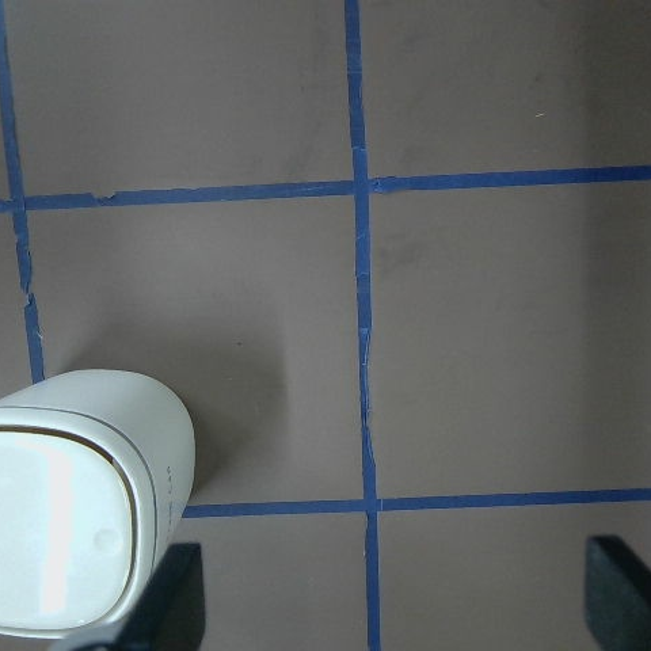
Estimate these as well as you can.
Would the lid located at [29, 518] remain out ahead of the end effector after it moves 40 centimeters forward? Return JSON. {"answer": false}
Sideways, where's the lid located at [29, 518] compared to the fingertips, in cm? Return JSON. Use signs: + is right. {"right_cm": -18}
